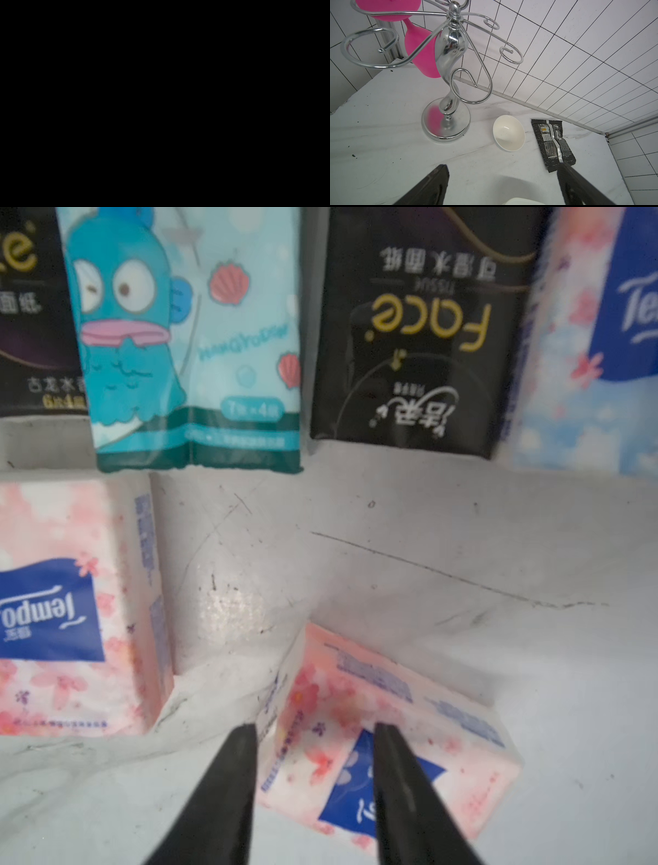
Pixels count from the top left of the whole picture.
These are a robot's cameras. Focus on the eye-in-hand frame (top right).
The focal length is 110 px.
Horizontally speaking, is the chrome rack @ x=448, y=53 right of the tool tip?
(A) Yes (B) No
(B) No
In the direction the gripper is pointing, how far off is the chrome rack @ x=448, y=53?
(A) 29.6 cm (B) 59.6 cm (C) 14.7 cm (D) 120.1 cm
(C) 14.7 cm
